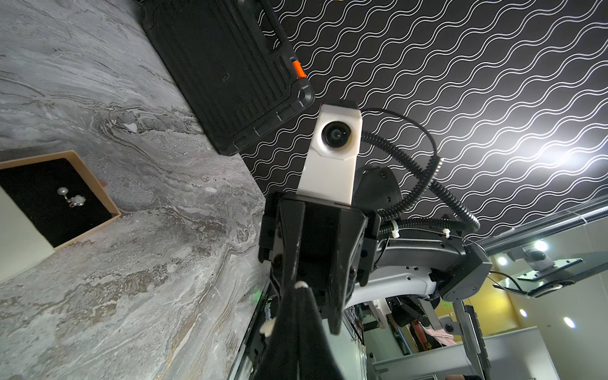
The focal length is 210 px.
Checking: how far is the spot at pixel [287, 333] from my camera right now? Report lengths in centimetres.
6.7
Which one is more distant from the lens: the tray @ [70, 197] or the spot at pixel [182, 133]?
spot at pixel [182, 133]
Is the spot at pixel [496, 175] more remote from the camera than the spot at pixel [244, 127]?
Yes
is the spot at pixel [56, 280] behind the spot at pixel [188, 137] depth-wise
No
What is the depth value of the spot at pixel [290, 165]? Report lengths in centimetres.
70.2
